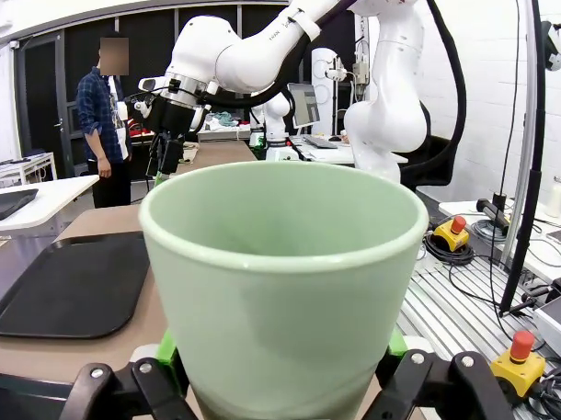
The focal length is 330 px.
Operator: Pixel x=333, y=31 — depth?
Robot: Approximately 164.5 inches
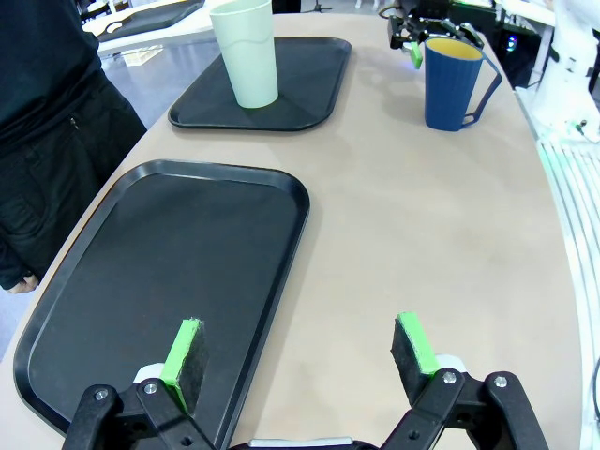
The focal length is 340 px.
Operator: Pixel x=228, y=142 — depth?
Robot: Approximately 17.9 inches
